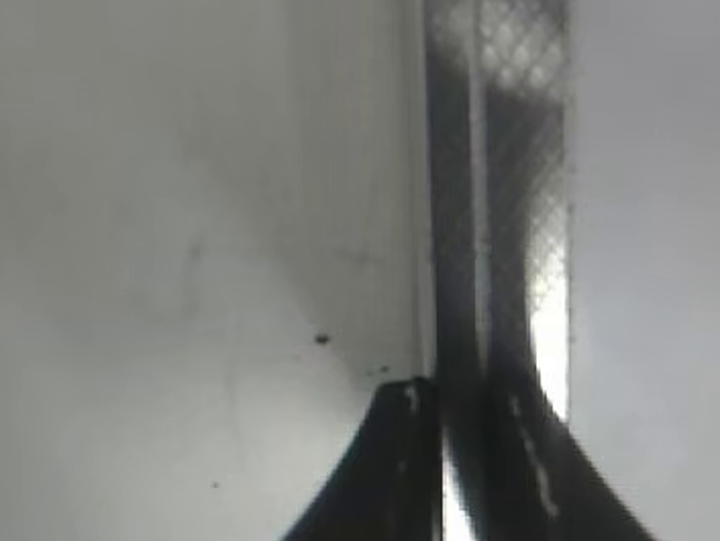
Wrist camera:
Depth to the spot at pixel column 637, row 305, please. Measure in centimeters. 14.1
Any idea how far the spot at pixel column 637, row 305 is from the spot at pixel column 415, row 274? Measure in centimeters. 3.2
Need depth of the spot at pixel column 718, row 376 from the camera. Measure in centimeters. 14.7
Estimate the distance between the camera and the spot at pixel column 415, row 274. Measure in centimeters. 14.0
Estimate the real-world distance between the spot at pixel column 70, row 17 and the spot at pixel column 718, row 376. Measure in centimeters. 10.2
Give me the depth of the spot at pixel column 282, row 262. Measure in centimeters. 13.9
